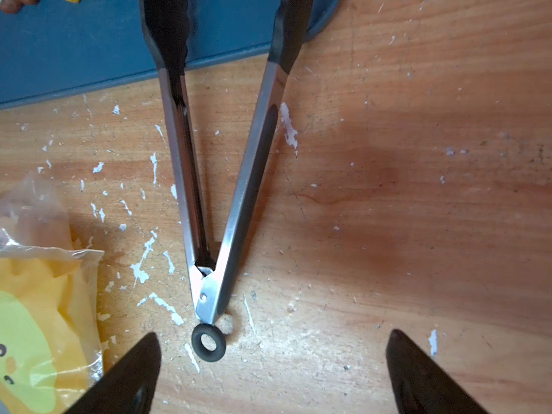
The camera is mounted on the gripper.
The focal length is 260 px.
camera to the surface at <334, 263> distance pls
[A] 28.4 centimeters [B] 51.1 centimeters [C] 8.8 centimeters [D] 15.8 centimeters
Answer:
D
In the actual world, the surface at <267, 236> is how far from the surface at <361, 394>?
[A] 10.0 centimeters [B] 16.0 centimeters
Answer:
A
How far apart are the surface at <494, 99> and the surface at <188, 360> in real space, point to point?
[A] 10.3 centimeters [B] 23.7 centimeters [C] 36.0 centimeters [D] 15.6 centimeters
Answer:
B
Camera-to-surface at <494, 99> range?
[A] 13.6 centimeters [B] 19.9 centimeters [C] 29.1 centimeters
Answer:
A
